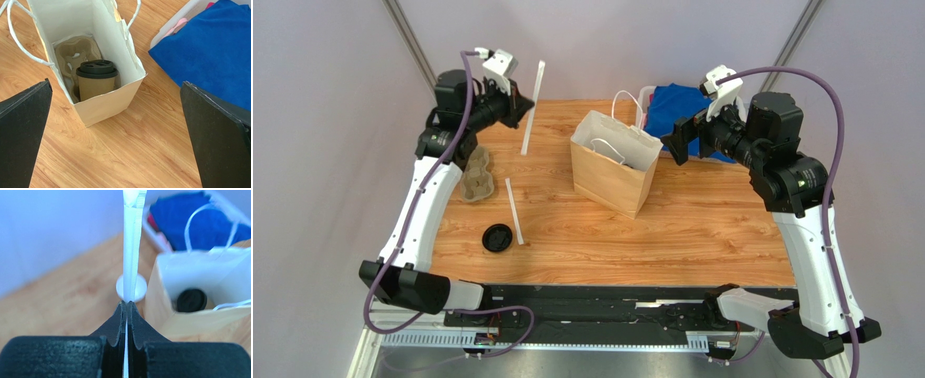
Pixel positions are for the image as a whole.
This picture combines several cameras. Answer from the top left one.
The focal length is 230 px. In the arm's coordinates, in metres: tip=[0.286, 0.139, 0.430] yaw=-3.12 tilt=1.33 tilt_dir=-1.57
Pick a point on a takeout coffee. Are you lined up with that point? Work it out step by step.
Takeout coffee: pixel (97, 77)
Where the gripper would land if lowered straight down: (101, 144)
Offset right in the image ~ -0.013 m
Offset up in the image ~ 0.116 m
Image right, in the arm's axes = (cos(yaw), sin(yaw)) = (cos(-3.12), sin(-3.12)) = (-1.000, -0.022)
Image up, in the arm's axes = (-sin(yaw), cos(yaw)) = (0.022, -1.000)
Move = offset right * image right + offset up * image up = -0.013 * (-1.000, -0.022) + 0.116 * (0.022, -1.000) = (0.016, -0.116) m
Goal = tip + move = (0.286, 0.139) + (0.016, -0.116) = (0.302, 0.023) m
Length of the move = sqrt(0.016**2 + (-0.116)**2) = 0.117 m
Lined up (within 0.02 m)? 0.117 >= 0.02, so no
